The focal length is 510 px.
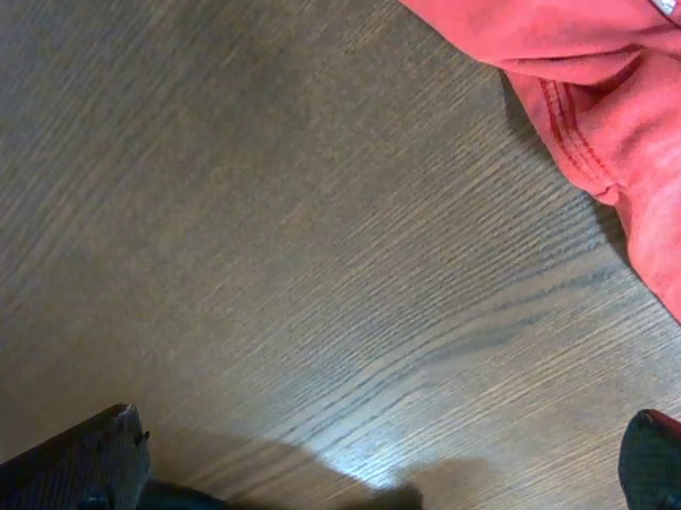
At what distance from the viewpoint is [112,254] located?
0.870ft

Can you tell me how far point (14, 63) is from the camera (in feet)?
0.776

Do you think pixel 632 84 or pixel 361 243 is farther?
pixel 361 243

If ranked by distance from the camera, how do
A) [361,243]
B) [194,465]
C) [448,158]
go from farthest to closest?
1. [194,465]
2. [361,243]
3. [448,158]

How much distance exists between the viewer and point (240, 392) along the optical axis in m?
0.281

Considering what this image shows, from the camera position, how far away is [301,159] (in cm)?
21.9

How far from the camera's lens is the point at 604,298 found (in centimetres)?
20.9

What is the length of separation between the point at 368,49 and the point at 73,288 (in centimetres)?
19.9

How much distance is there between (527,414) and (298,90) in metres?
0.182

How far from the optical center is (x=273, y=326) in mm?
257

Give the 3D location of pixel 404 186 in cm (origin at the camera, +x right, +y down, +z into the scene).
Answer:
(2.7, -2.9, 21.2)

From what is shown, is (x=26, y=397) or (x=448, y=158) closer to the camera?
(x=448, y=158)

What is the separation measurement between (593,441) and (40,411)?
12.53 inches

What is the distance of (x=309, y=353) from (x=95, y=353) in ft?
0.414

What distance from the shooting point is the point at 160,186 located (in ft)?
0.794

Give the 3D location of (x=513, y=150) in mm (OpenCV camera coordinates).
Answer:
(68, -41, 195)

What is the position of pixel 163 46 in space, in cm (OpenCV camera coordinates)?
(-7.3, -8.6, 21.5)

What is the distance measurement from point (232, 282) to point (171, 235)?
0.037m

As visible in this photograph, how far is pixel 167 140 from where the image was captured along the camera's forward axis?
0.232m

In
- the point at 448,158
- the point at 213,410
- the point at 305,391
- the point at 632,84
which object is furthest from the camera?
the point at 213,410

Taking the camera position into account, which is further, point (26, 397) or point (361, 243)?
point (26, 397)

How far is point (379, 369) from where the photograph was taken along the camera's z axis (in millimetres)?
252

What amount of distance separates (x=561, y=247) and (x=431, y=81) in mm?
86
